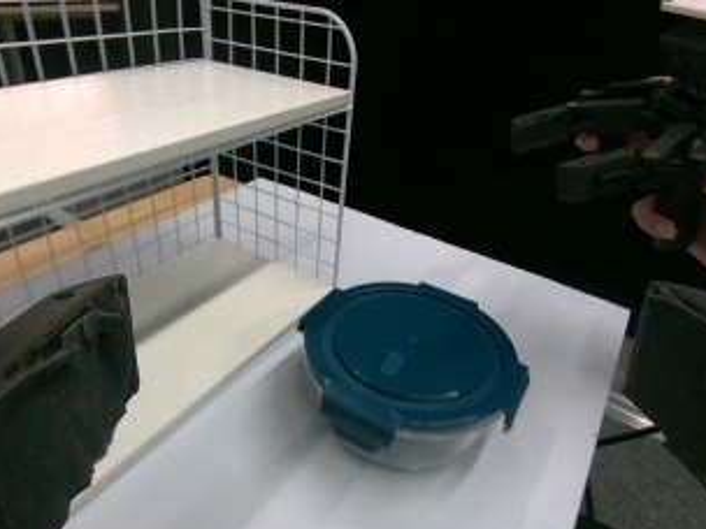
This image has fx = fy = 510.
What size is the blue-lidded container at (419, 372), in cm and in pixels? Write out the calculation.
Physical size ≈ 13.9 cm
Edges: (395, 284), (443, 466)
Size in pixels = √((443 − 395)² + (466 − 284)²) = 188 px
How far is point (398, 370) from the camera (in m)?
0.32
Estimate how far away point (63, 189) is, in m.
0.22
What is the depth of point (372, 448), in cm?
30.0
